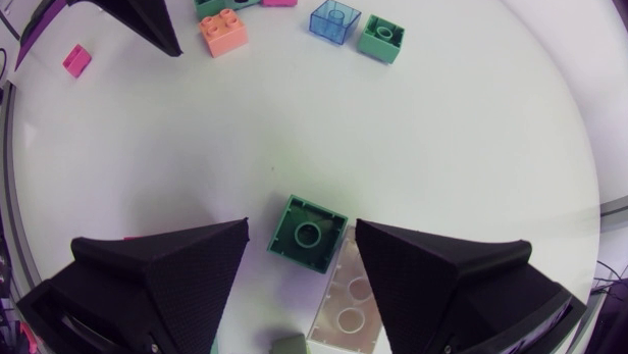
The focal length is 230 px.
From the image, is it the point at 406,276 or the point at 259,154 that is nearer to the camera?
the point at 406,276

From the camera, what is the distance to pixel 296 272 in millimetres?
128

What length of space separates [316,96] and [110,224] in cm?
17.9

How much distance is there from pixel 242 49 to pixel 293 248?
0.494 ft

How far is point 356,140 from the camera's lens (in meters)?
0.149

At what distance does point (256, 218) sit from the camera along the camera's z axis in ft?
0.435

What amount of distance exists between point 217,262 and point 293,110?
107 mm

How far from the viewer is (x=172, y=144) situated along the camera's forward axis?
0.136m

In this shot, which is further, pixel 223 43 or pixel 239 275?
pixel 223 43

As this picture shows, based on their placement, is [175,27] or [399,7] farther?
[399,7]

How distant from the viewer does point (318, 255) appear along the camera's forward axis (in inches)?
4.48

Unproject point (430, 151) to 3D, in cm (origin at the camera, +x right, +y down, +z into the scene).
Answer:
(8.5, -1.8, 15.4)

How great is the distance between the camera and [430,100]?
6.47 inches

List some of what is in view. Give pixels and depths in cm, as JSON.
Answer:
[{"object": "lime brick", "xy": [290, 347], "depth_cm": 10.5}]

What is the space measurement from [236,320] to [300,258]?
0.063 meters

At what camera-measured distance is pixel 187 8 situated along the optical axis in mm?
166

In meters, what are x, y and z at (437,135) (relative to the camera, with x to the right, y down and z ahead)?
(0.095, -0.031, 0.158)

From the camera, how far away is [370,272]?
0.091 meters
